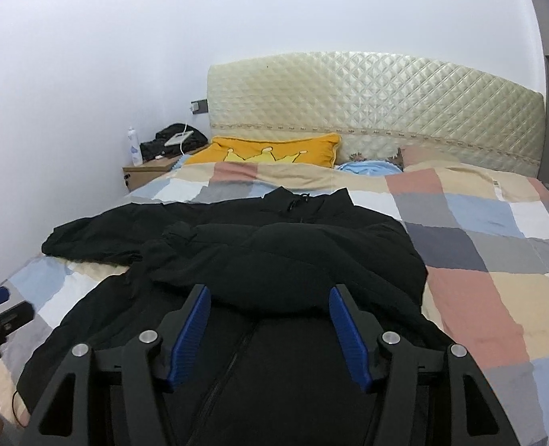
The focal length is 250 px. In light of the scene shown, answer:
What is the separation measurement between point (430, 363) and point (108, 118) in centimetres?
154.1

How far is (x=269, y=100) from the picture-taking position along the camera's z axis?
105.0 centimetres

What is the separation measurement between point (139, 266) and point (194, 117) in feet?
4.086

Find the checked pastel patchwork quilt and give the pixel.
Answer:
(491, 265)

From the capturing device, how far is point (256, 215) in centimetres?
54.9

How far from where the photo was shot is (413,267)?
32.1 centimetres

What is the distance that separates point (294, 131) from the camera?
1.072 metres

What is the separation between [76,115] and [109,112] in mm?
222

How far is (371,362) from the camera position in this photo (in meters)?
0.063

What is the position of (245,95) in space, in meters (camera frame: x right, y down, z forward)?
(-0.138, -0.619, 1.083)

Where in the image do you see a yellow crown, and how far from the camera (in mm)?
(267, 149), 982 mm

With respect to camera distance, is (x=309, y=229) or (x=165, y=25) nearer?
(x=309, y=229)

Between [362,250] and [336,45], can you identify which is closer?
[362,250]

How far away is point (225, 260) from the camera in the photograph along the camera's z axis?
0.329 meters

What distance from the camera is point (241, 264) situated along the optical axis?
32.1cm

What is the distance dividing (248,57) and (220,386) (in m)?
1.327

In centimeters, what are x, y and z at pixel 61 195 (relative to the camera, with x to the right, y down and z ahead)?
(-107.1, -14.1, 88.6)

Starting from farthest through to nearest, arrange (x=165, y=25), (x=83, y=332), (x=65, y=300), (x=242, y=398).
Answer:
(x=165, y=25) → (x=65, y=300) → (x=83, y=332) → (x=242, y=398)

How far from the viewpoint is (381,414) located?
4.2 cm
